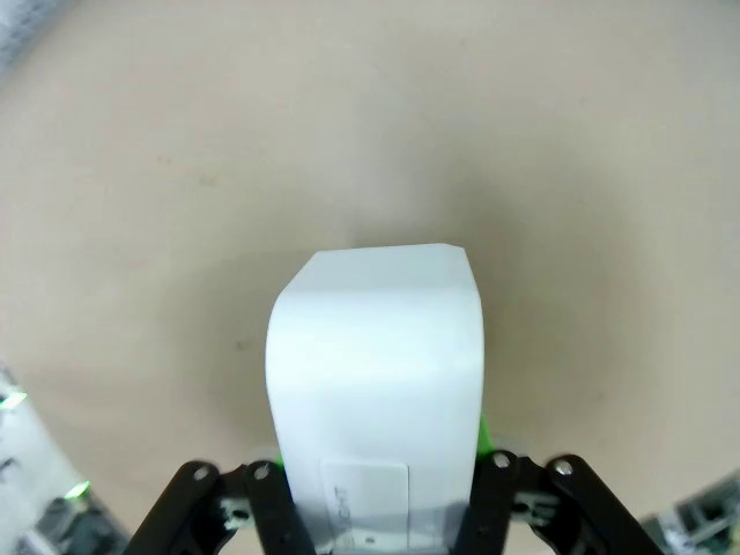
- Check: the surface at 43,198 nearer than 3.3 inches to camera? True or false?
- False
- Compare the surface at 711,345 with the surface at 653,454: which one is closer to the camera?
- The surface at 711,345
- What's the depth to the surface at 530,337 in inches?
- 7.2 inches
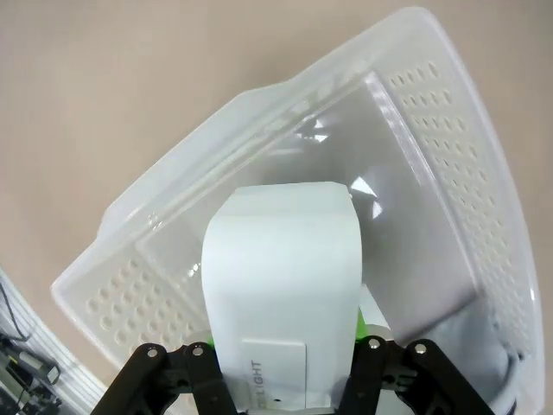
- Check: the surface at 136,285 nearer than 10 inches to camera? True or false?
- True
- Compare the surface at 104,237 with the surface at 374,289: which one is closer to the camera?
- The surface at 104,237
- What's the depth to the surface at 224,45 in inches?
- 6.4 inches
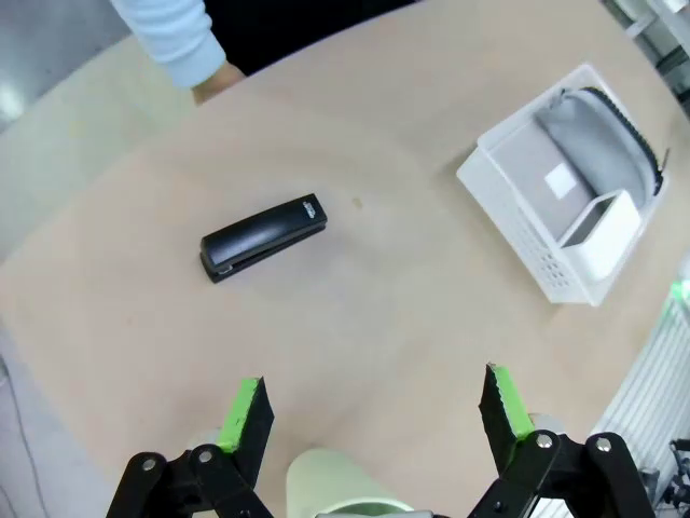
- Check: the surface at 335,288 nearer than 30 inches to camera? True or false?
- True
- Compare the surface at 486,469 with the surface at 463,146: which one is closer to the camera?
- The surface at 486,469
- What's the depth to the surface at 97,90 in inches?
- 47.2 inches
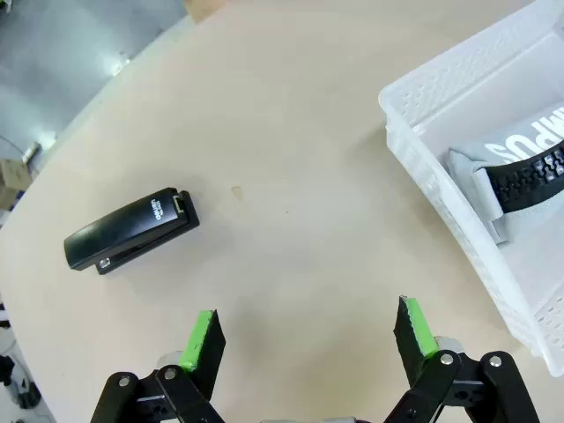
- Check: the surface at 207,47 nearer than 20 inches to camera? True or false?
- True
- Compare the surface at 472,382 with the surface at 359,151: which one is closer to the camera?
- The surface at 472,382
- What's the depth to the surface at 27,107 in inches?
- 52.4 inches
